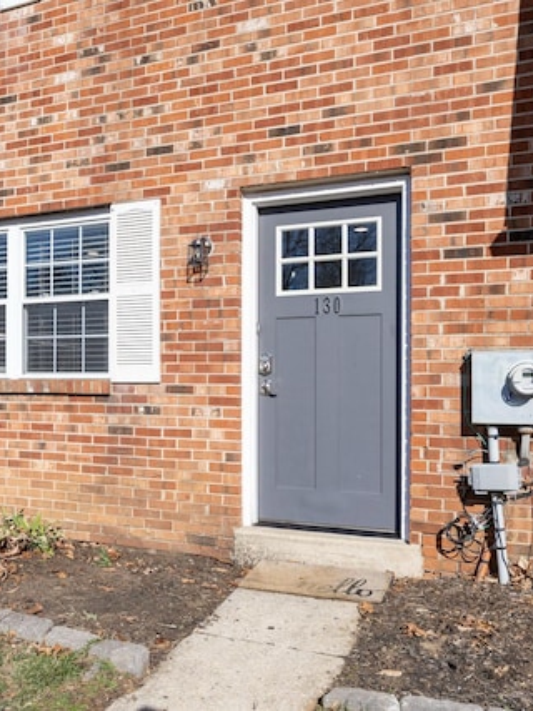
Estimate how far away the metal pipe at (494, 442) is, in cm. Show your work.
Edge pixels: (492, 426), (494, 463)
Real size ≈ 22.0 cm
Size in the image = √((494 - 492)² + (463 - 426)²) = 37 px
Focal length ≈ 680 px
Depth = focal length × real size / size in the image = 680 × 22.0 / 37 = 404.3 cm
